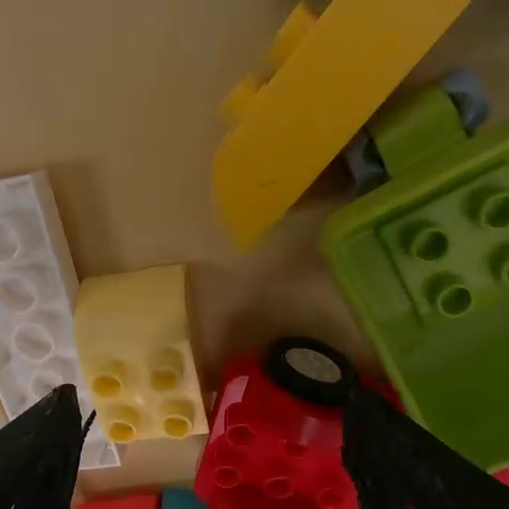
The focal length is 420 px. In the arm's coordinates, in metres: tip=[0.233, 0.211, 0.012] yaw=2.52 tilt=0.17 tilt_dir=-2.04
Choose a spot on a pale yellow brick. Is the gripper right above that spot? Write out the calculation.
Pale yellow brick: pixel (137, 330)
Spot straight below the gripper: (212, 327)
Offset right in the picture ≈ -0.021 m
Offset up in the picture ≈ 0.008 m
Picture right, in the arm's axes = (cos(yaw), sin(yaw)) = (cos(2.52), sin(2.52)) = (-0.813, 0.582)
Picture up, in the arm's axes = (-sin(yaw), cos(yaw)) = (-0.582, -0.813)
Move = offset right · picture right + offset up · picture up = -0.021 · (-0.813, 0.582) + 0.008 · (-0.582, -0.813) = (0.012, -0.019) m
Goal = tip + move = (0.233, 0.211) + (0.012, -0.019) = (0.245, 0.192) m
Distance to move = √(0.012² + (-0.019)²) = 0.022 m
Lined up (within 0.02 m)? 0.022 ≥ 0.02, so no
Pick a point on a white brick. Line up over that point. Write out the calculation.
White brick: pixel (13, 287)
Spot straight below the gripper: (212, 327)
Offset right in the picture ≈ -0.058 m
Offset up in the picture ≈ 0.017 m
Picture right, in the arm's axes = (cos(yaw), sin(yaw)) = (cos(2.52), sin(2.52)) = (-0.813, 0.582)
Picture up, in the arm's axes = (-sin(yaw), cos(yaw)) = (-0.582, -0.813)
Move = offset right · picture right + offset up · picture up = -0.058 · (-0.813, 0.582) + 0.017 · (-0.582, -0.813) = (0.037, -0.048) m
Goal = tip + move = (0.233, 0.211) + (0.037, -0.048) = (0.270, 0.163) m
Distance to move = √(0.037² + (-0.048)²) = 0.061 m
Lined up before the move (within 0.02 m)? 0.061 ≥ 0.02, so no
